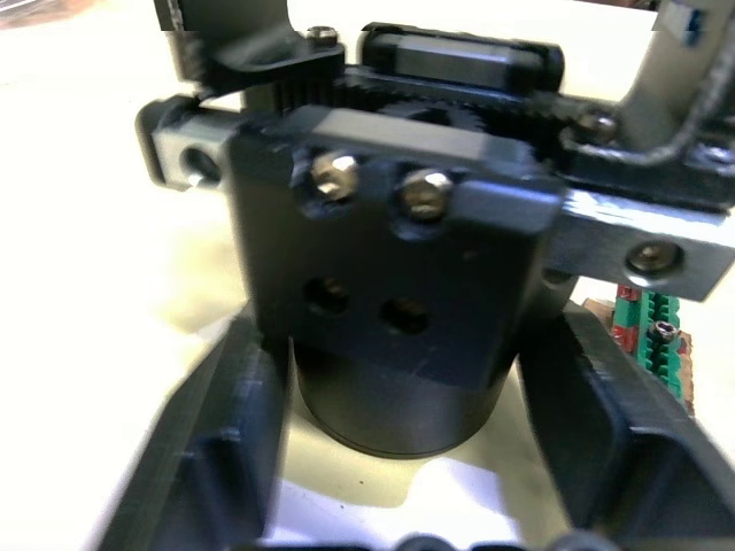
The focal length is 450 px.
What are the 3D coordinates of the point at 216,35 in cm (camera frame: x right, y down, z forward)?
(-2.2, -3.5, 6.6)

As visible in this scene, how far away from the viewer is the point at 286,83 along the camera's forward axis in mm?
73

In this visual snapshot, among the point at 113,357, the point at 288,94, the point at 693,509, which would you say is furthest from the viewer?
the point at 113,357

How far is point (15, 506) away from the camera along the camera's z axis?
3.18 inches

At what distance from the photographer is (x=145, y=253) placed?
131 mm

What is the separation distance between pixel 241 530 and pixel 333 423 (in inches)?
1.02

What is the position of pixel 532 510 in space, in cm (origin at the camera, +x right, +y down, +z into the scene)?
(3.1, 4.5, 8.5)

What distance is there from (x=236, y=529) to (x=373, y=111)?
6.7 centimetres

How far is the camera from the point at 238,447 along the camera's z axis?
5.7 cm

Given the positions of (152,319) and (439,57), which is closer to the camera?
(439,57)

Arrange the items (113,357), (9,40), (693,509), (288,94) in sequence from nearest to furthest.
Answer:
(693,509), (288,94), (113,357), (9,40)

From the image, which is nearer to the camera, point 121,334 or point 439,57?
point 439,57

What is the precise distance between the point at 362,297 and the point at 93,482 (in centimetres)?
6.8

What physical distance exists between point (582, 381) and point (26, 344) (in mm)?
120

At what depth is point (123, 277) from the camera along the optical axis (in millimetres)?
124

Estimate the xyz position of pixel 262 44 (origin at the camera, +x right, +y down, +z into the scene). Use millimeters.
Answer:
(-17, -38, 73)

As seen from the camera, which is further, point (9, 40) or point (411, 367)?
point (9, 40)

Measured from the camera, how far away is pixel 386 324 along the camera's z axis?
0.060 meters

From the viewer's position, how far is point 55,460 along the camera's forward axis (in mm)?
87

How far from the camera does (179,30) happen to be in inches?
2.46

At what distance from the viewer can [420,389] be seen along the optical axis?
72 millimetres

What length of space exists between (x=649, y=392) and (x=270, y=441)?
0.055 m
